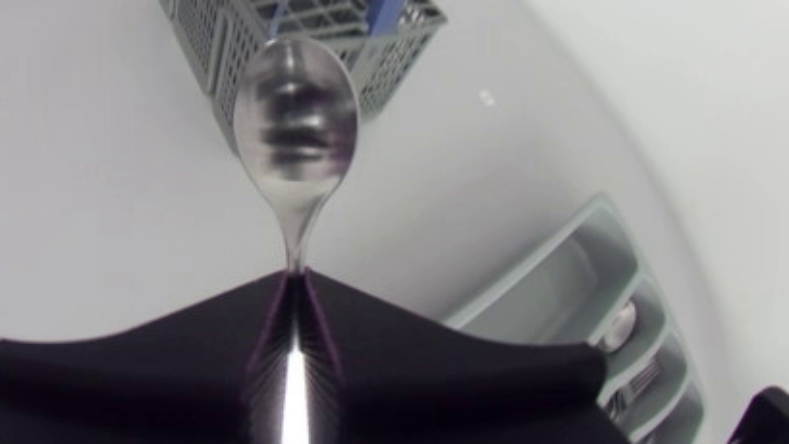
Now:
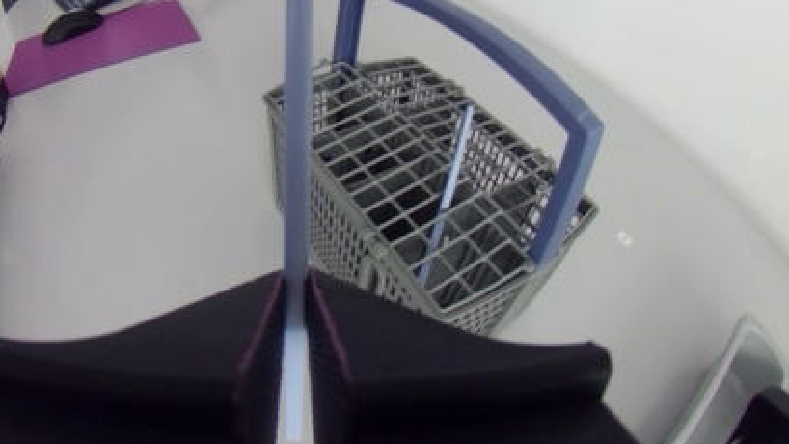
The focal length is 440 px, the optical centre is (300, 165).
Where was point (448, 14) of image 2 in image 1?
out of view
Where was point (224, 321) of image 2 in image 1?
on the gripper
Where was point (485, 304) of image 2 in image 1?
[318, 46]
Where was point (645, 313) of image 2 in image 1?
[497, 162]
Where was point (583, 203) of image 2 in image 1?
[429, 4]
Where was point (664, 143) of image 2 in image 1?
[551, 42]
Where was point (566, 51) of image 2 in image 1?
out of view
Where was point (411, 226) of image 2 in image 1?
out of view
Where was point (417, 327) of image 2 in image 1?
on the gripper
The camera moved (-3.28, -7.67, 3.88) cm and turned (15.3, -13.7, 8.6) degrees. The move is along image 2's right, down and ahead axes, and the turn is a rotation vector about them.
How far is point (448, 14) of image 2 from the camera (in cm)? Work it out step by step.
Match in image 1: out of view, so can't triangulate
Depth ~ 22.0 cm
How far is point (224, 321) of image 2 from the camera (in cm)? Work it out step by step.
Match in image 1: it moves with the camera, so can't triangulate
Depth ~ 6.2 cm
